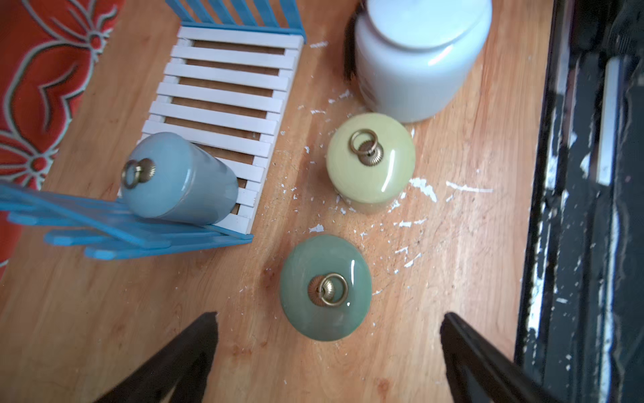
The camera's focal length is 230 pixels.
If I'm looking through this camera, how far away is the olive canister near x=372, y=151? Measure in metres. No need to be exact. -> 0.19 metres
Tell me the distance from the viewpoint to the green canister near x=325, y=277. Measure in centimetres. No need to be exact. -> 18 centimetres
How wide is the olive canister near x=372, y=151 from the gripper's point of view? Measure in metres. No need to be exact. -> 0.08 metres
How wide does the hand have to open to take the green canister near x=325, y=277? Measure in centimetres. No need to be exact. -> 8 centimetres
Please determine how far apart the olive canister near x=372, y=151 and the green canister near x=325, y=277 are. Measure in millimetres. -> 104 millimetres
